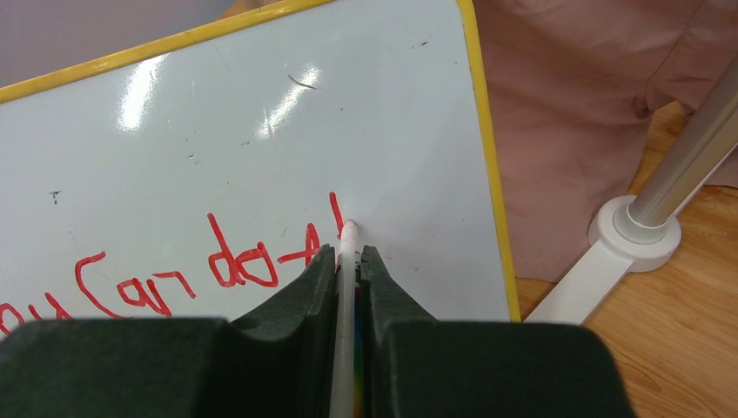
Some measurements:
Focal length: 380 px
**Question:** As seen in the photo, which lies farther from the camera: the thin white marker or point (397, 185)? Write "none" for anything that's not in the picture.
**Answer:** Of the two, the thin white marker and point (397, 185), the farther is point (397, 185).

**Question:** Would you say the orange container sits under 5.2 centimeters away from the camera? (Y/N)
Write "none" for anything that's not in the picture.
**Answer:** none

